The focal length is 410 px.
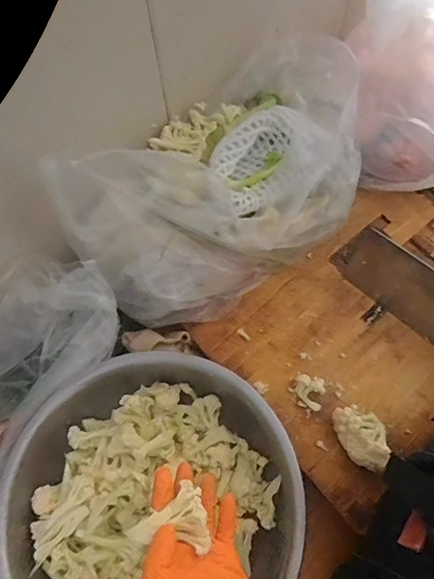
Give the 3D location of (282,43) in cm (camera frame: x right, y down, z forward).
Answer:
(9.1, -34.0, 56.8)

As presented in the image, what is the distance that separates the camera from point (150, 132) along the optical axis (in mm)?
555

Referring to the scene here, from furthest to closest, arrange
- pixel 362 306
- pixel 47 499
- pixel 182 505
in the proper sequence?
pixel 362 306, pixel 47 499, pixel 182 505

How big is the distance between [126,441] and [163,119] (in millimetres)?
432

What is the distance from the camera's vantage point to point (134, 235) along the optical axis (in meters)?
0.536

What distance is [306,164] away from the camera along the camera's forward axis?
0.588 m

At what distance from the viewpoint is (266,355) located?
0.602 m

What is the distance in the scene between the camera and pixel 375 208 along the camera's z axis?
27.33 inches

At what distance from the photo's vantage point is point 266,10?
1.781 ft

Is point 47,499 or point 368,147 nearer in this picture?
point 47,499

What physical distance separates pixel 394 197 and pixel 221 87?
33.7 cm

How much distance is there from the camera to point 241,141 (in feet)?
1.772

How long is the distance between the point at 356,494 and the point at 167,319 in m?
0.343

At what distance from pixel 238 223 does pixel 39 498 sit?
0.435 m

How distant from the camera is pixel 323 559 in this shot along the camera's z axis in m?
0.563

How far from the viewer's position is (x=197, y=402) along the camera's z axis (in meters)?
0.597

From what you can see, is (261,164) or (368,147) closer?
(261,164)

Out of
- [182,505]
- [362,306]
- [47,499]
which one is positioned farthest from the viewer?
[362,306]

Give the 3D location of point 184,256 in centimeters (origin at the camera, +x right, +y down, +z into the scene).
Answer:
(-4.3, -4.3, 53.5)

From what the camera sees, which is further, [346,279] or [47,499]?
[346,279]

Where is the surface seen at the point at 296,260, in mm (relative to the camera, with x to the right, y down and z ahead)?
(124, -45, 642)

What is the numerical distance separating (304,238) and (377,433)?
0.919 feet

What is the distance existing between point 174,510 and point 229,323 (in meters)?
0.280
